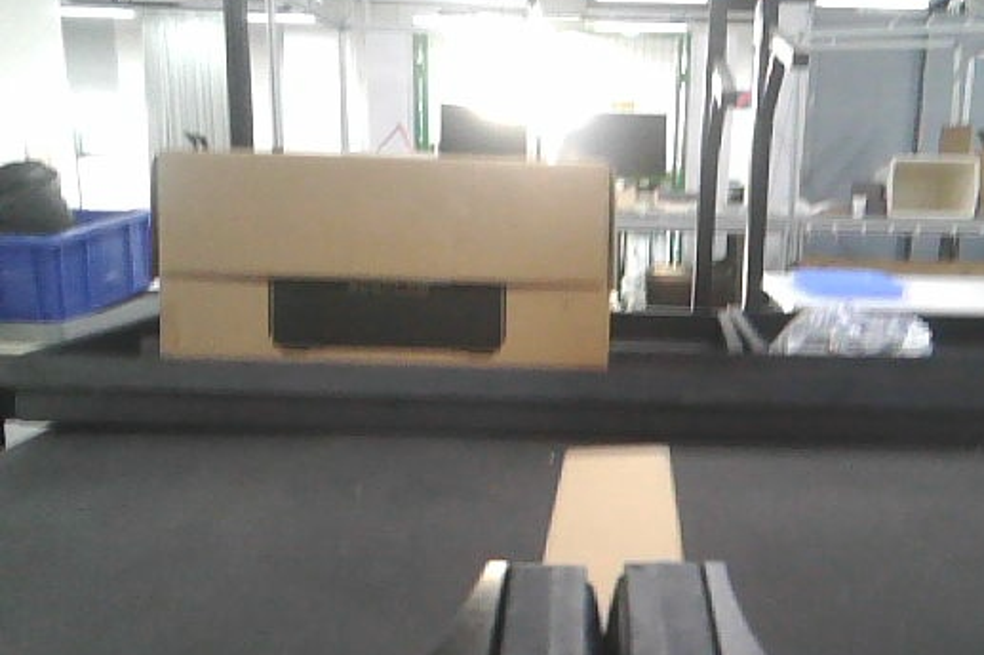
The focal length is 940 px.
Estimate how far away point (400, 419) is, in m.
0.992
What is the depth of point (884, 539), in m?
0.753
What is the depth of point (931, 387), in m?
0.989
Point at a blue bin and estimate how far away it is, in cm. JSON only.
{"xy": [73, 273], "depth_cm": 156.4}
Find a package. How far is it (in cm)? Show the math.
Position in the image: (353, 259)
Endpoints: (161, 255), (608, 264)
Size in the image = sqrt((608 - 161)**2 + (264 - 255)**2) = 447 px
Actual size ~ 46.7 cm
Depth = focal length * actual size / size in the image = 940 * 46.7 / 447 = 98.2 cm
